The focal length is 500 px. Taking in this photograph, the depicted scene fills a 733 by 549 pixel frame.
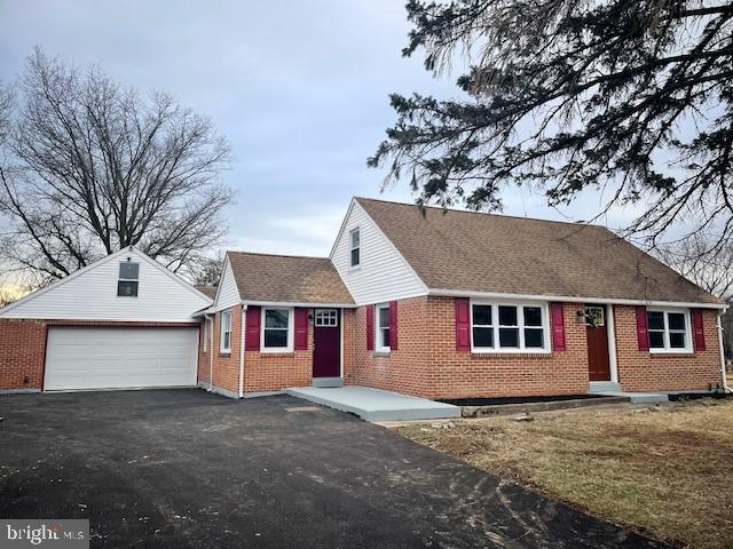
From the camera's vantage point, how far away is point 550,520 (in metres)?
4.71

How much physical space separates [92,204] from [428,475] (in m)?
27.5

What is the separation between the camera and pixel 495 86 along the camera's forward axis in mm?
5293

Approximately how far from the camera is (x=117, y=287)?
63.0 ft

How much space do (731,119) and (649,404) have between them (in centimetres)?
965

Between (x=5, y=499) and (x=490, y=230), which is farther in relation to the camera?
(x=490, y=230)

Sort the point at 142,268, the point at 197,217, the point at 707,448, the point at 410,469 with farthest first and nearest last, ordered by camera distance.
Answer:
the point at 197,217
the point at 142,268
the point at 707,448
the point at 410,469

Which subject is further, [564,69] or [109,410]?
[109,410]

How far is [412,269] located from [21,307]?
46.9 ft

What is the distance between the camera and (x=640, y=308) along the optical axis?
49.5 feet

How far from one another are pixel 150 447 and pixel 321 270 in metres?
10.5

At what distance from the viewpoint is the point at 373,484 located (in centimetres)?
587

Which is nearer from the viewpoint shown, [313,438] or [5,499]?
[5,499]

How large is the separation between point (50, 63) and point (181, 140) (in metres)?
7.37

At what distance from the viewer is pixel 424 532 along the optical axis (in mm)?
4402

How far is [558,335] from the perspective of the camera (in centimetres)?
1373

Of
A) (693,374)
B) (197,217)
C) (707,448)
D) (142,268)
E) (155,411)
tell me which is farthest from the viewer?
(197,217)

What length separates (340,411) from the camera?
1120 centimetres

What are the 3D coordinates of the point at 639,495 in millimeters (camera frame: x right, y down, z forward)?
(2934, 2381, 5422)

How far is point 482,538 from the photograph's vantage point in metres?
4.29

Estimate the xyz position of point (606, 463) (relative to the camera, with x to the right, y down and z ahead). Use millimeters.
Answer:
(3237, 2557, 6809)

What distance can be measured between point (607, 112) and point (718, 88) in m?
1.19

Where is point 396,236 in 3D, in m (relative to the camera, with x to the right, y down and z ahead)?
(0.88, -1.12, 14.69)
